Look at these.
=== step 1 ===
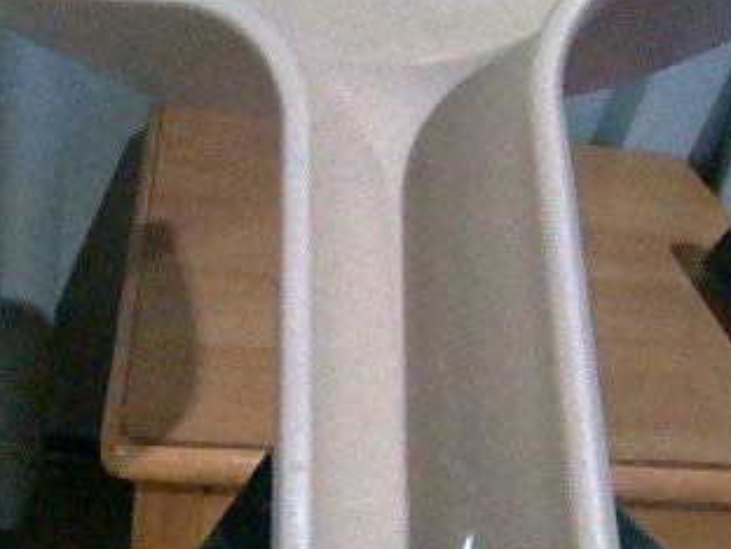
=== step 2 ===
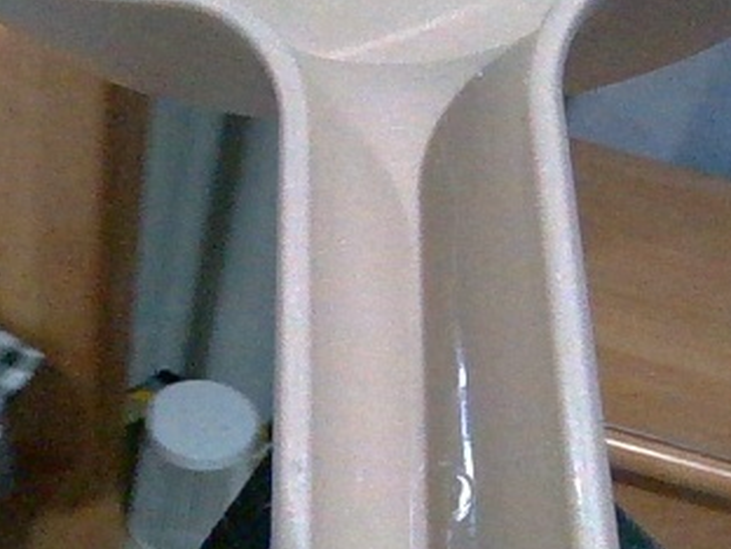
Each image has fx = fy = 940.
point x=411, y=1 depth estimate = 7 inches
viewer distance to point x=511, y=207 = 4 inches
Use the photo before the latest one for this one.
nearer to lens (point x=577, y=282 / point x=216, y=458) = point x=577, y=282
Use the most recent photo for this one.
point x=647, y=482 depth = 21 inches
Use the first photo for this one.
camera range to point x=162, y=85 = 5 inches
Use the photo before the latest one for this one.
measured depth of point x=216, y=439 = 19 inches
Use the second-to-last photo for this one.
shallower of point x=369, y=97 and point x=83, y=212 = point x=369, y=97
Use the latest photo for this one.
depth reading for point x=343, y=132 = 4 inches
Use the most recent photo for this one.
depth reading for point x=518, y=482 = 3 inches
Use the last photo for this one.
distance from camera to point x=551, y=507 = 3 inches
